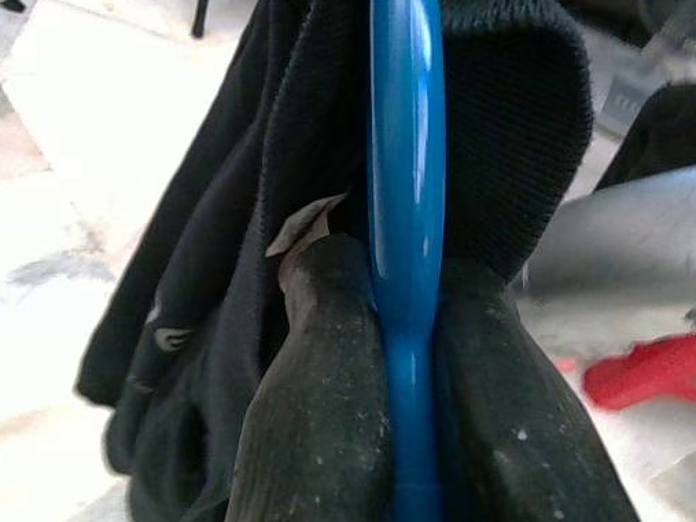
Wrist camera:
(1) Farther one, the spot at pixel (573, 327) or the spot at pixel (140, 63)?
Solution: the spot at pixel (140, 63)
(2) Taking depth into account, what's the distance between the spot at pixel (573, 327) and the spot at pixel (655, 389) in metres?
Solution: 0.698 m
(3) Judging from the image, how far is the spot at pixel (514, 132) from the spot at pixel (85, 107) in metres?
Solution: 1.059 m
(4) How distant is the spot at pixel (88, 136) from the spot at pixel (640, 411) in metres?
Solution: 1.079 m
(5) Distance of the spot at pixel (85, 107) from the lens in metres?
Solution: 0.987 m
